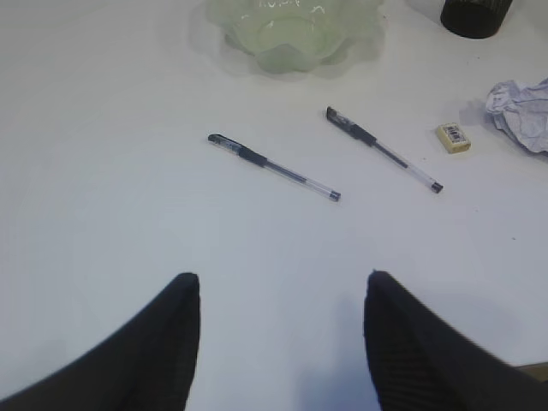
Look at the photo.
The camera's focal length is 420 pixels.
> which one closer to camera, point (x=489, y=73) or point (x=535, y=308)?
point (x=535, y=308)
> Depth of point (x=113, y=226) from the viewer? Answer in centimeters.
38.1 cm
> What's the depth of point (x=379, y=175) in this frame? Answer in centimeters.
42.3 cm
